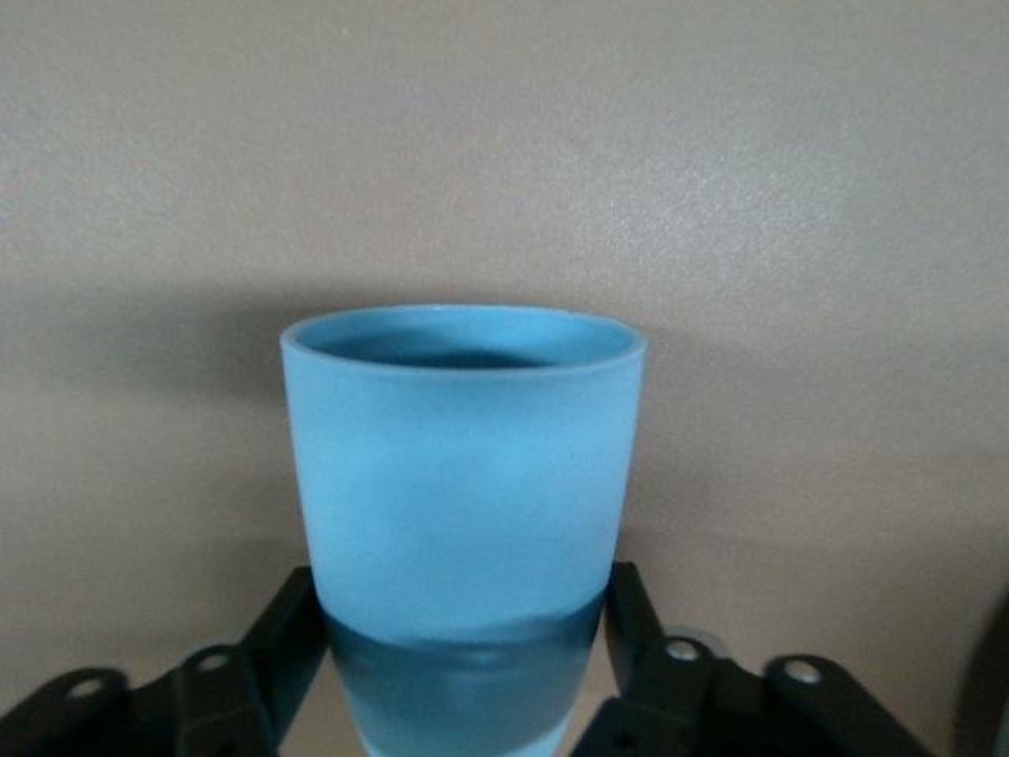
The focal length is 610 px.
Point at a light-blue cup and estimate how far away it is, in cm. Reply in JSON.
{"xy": [464, 432], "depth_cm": 10.7}
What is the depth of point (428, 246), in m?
0.163
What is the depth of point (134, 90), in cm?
15.8
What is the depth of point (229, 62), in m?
0.157
